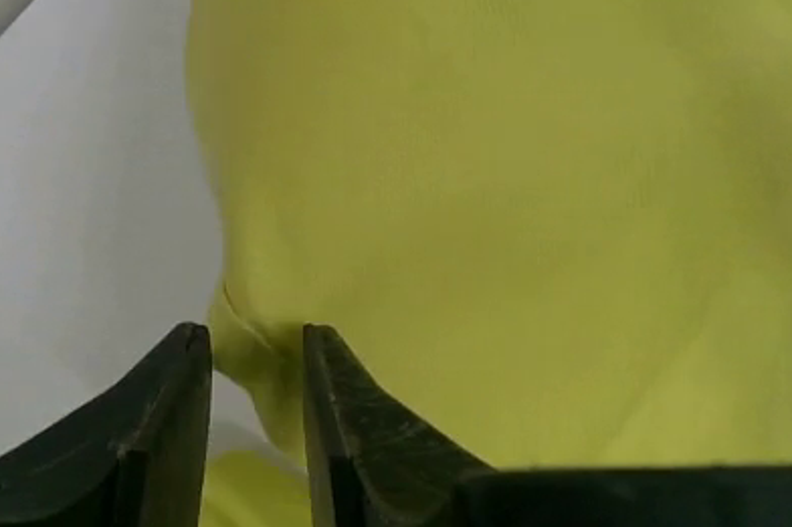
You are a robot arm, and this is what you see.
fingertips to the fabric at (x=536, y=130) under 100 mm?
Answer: no
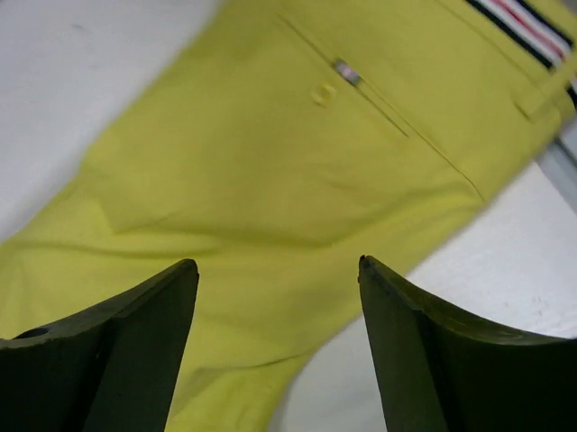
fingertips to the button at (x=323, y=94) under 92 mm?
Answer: no
